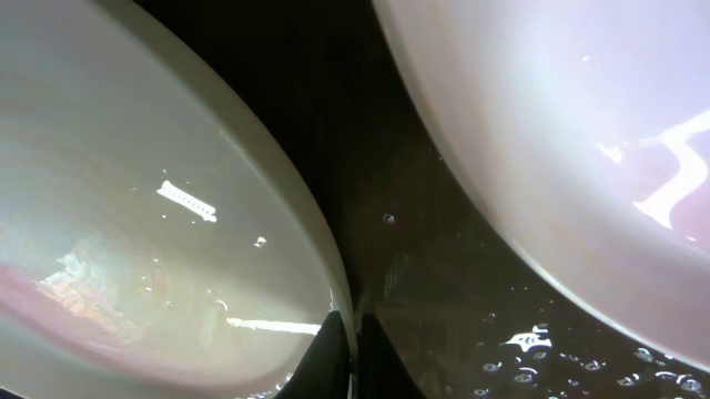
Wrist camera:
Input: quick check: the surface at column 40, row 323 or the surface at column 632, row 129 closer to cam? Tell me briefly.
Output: That would be the surface at column 632, row 129.
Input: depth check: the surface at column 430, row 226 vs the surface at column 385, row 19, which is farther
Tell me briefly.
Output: The surface at column 430, row 226 is the more distant one.
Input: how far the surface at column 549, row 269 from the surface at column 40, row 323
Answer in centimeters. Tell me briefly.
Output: Estimated: 19 centimeters.
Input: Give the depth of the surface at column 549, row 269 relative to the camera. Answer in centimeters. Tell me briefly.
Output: Close to 9 centimeters.
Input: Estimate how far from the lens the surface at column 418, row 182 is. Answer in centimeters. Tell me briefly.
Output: That's 8 centimeters.
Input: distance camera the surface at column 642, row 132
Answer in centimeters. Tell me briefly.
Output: It's roughly 7 centimeters from the lens.
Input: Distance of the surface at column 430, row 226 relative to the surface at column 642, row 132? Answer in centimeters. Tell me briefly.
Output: The distance is about 4 centimeters.
